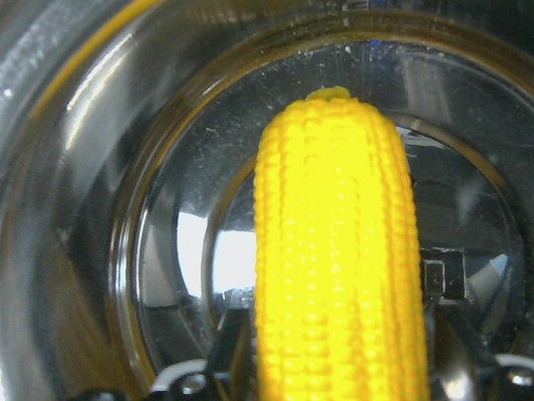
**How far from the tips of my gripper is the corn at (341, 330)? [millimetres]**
Roughly 31 millimeters

